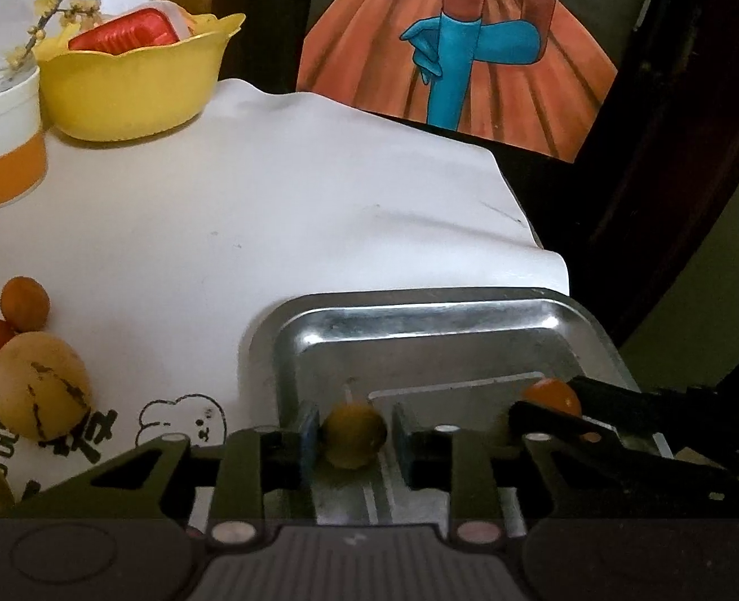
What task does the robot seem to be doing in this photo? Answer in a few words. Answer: Moving small round fruit-like items
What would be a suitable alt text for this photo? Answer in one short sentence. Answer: Black grippers reach over a white-covered table with a tray, round fruit-like objects and a yellow bowl.
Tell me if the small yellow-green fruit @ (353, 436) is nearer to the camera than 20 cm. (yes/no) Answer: Yes
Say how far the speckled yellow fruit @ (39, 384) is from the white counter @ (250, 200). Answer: 20.1 cm
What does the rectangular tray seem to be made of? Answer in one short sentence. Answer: It seems to be made of shiny metal, such as stainless steel.
